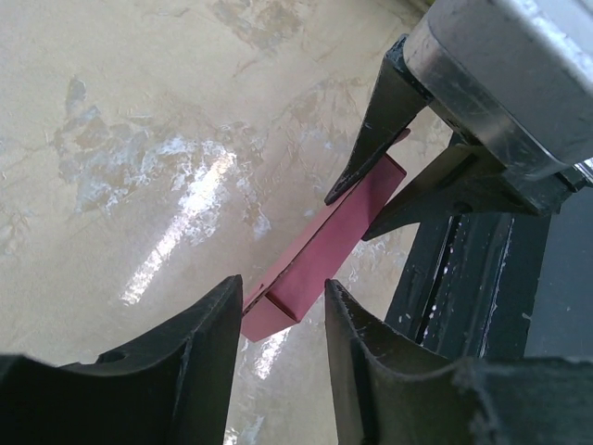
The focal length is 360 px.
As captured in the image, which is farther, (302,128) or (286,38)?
(286,38)

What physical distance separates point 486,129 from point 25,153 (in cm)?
31.9

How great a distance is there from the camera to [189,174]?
30.9 centimetres

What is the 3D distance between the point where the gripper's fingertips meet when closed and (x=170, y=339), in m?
0.069

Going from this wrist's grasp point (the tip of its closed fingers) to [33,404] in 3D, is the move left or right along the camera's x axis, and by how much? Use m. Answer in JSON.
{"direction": "left", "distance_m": 0.018}

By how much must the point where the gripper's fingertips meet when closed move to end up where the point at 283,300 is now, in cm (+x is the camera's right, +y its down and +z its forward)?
(-0.1, 1.1, 2.4)

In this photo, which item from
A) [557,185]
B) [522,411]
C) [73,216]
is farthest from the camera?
[73,216]

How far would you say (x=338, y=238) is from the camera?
0.196m

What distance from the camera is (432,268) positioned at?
36.3 centimetres

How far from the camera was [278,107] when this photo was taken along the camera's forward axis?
35.6 cm

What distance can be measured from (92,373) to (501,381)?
0.146 ft

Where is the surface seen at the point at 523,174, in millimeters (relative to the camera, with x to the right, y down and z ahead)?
(48, -11, 78)

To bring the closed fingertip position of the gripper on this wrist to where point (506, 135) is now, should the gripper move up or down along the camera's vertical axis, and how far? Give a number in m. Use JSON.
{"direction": "up", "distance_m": 0.043}

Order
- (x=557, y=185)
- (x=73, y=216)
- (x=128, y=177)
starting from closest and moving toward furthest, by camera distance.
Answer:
(x=557, y=185) → (x=73, y=216) → (x=128, y=177)

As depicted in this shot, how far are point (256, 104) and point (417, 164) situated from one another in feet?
0.603

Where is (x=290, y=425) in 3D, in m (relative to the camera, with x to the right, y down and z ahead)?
(-0.009, 0.157, 0.281)

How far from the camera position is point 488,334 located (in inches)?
13.96

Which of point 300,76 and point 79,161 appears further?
point 300,76

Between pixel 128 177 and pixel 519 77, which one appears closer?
pixel 519 77

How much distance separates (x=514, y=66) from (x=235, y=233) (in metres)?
0.266

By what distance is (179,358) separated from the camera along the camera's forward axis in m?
0.071

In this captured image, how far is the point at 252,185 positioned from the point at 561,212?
383mm

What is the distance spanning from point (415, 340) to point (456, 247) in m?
0.109

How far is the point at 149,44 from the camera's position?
0.329 m

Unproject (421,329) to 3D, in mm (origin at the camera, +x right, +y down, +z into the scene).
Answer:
(112, 99, 341)

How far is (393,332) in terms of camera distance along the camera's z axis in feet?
0.294

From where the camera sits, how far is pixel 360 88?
0.398 meters
